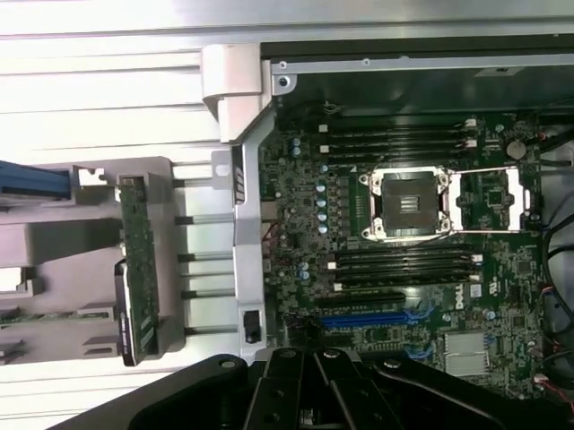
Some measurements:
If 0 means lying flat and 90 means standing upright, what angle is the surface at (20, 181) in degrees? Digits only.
88
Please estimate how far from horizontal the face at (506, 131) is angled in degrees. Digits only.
2
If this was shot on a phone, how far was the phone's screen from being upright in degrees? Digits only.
89
